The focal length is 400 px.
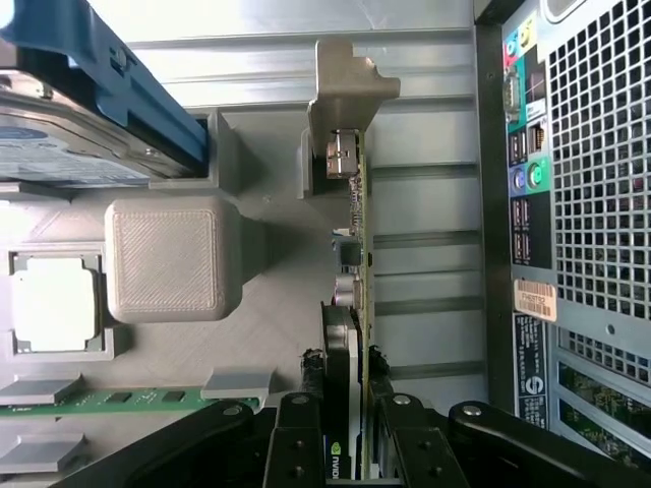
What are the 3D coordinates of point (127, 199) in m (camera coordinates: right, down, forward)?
(-0.045, -0.011, 0.092)

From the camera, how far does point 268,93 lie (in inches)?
9.30

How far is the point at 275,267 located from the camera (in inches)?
9.20

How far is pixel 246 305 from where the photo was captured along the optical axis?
0.233 m

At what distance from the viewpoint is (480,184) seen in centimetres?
22.5

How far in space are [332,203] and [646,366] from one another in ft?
0.526

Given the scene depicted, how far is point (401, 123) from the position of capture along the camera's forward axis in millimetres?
238

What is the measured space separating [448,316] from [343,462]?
0.132m

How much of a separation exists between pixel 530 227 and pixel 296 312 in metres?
0.135

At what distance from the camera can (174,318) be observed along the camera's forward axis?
0.093m

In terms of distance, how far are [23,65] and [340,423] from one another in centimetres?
12.6

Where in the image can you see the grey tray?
(276, 305)

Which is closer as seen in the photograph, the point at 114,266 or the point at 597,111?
the point at 114,266

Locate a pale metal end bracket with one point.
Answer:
(341, 92)

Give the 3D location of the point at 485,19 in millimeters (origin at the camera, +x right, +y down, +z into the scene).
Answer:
(89, -126, 218)

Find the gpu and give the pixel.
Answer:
[355,234]

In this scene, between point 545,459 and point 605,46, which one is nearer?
point 545,459

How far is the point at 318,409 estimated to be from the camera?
10.2cm

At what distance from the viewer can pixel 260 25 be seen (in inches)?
9.25

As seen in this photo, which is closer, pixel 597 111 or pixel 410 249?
pixel 597 111
